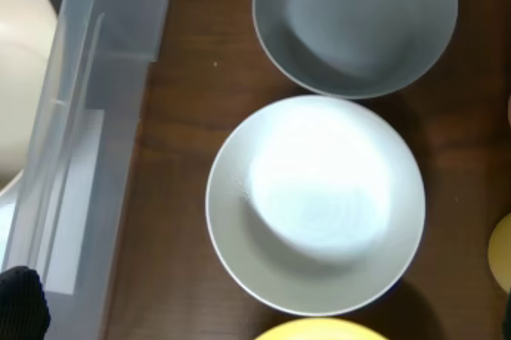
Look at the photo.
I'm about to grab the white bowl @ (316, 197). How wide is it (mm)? 119mm wide.
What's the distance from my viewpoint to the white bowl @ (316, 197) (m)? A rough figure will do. It's roughly 0.30m from the lens.
